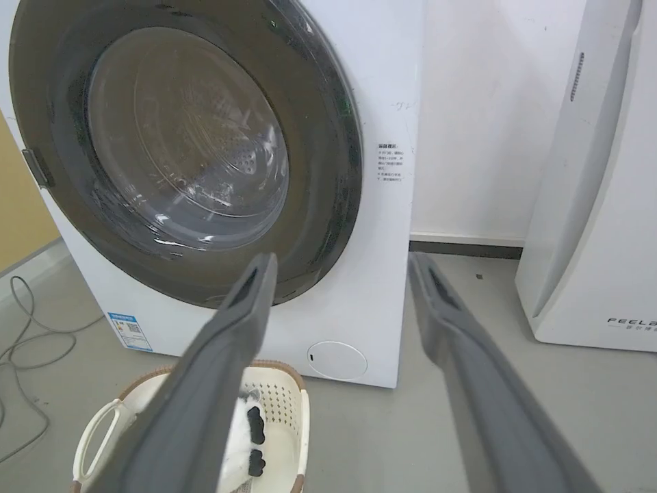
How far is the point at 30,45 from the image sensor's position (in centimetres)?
38.3

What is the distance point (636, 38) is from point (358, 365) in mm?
625

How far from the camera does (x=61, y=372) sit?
0.745m

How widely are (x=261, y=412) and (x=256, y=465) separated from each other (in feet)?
0.245

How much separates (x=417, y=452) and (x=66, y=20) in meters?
0.764

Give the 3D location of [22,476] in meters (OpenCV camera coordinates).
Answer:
(-0.526, 0.396, 0.560)

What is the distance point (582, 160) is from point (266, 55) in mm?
517

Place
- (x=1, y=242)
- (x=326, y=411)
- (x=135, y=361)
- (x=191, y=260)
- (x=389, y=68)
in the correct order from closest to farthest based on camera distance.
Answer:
1. (x=389, y=68)
2. (x=191, y=260)
3. (x=326, y=411)
4. (x=135, y=361)
5. (x=1, y=242)

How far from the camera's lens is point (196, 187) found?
1.723 feet

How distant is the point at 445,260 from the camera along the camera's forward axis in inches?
39.22

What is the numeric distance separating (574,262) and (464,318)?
0.646 meters

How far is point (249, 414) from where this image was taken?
50.4cm

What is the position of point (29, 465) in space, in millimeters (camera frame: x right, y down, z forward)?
(-525, 385, 574)

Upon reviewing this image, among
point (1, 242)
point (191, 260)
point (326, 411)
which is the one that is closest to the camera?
point (191, 260)

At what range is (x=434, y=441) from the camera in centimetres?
56.6

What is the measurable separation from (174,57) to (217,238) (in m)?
0.256

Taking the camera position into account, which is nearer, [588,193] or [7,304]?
[588,193]

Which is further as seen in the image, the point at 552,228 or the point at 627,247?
the point at 552,228

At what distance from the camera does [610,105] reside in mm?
465

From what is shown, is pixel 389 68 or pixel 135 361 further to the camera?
pixel 135 361

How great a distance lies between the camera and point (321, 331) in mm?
576

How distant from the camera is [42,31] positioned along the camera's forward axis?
1.219 ft

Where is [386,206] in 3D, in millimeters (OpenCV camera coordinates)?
(74, -51, 424)
